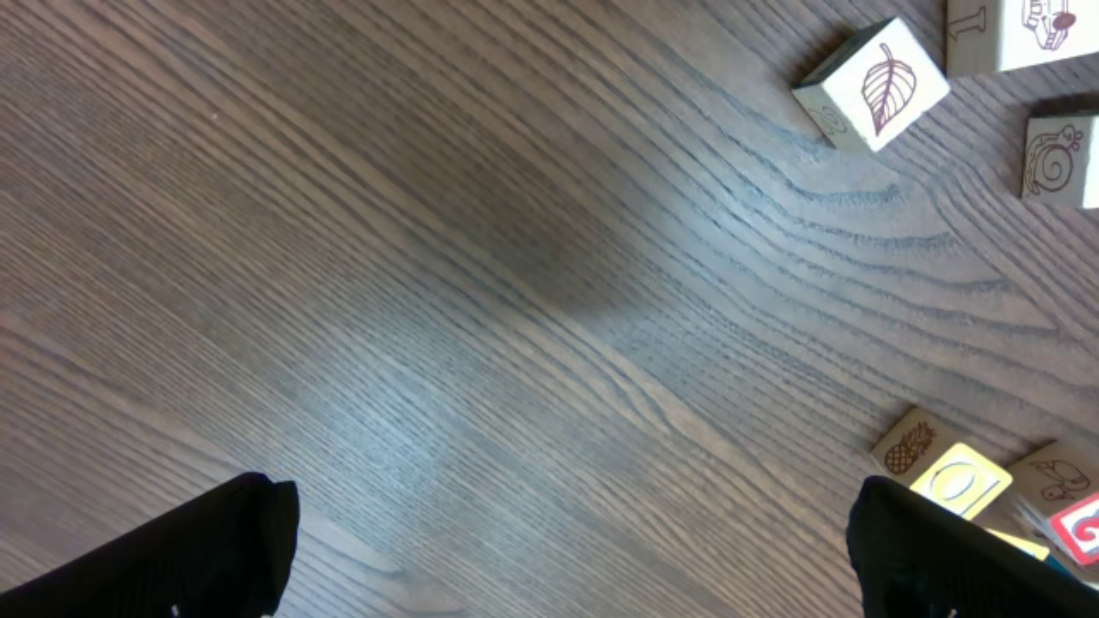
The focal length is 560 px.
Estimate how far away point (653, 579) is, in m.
0.278
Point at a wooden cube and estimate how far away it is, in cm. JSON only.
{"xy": [876, 84], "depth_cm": 17.7}
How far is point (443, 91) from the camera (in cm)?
21.5
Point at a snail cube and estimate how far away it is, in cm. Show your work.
Position in the image: (1062, 145)
Edge pixels: (1059, 115), (1059, 203)
Apparent size = 203 - 115 = 88 px
True size: about 3.0 cm
Distance from the camera = focal length * true size / apparent size = 560 * 3.0 / 88 = 19.1 cm
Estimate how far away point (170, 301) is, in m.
0.248
